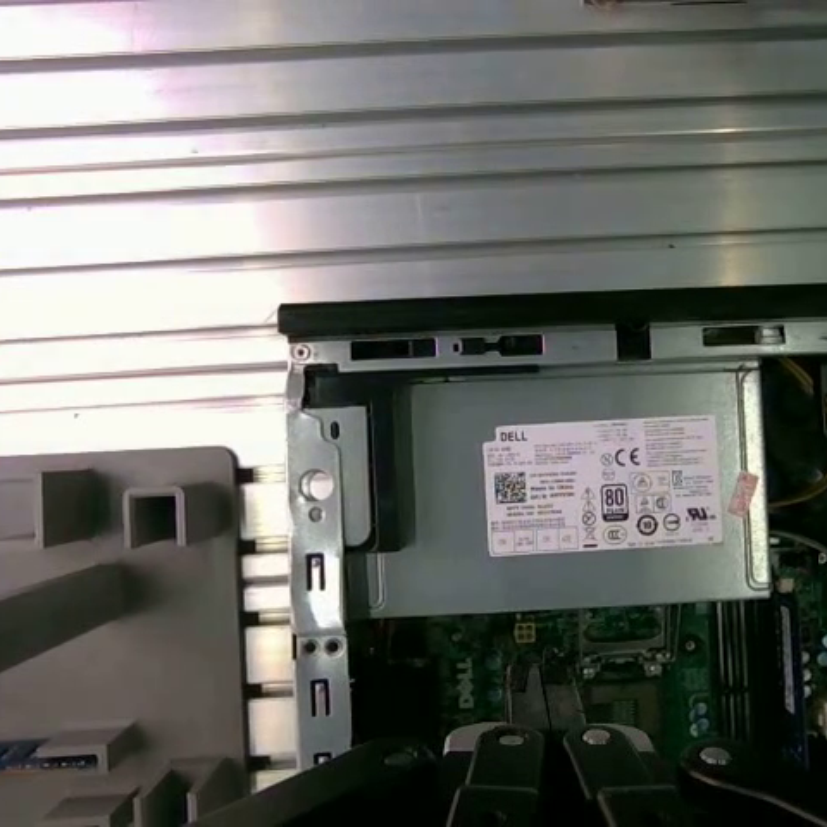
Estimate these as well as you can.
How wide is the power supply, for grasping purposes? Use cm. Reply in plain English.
The power supply measures 9.1 cm across.
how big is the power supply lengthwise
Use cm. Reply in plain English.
The span of the power supply along its longest direction is 13.6 cm.
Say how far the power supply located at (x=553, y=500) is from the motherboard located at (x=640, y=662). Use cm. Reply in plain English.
The vector from the power supply to the motherboard has a length of 17.8 cm.
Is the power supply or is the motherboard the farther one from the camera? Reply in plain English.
Seen from the camera, of the power supply and the motherboard the further one is the motherboard.
